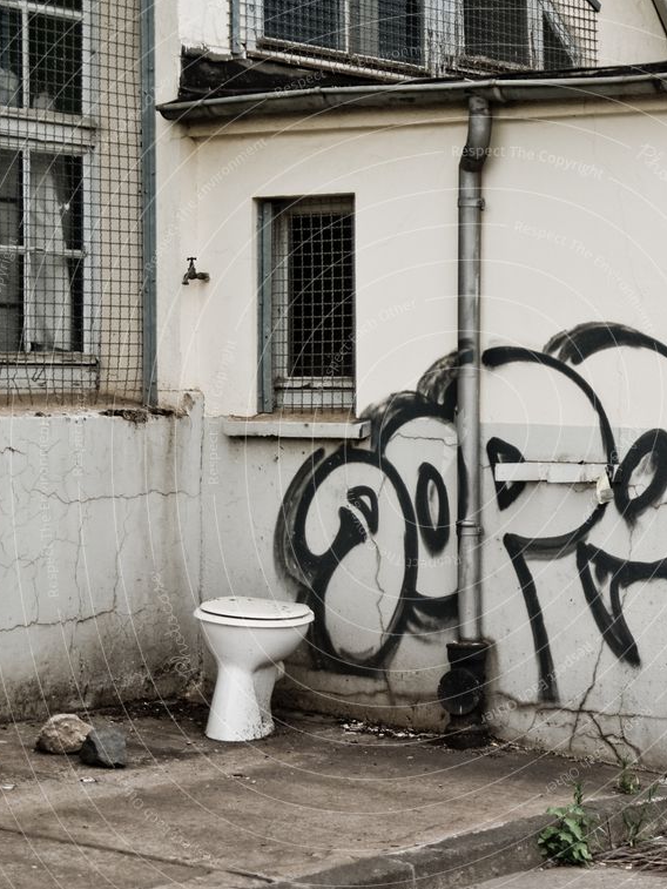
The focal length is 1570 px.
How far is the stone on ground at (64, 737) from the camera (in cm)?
773.0
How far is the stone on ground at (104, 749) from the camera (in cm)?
755.1
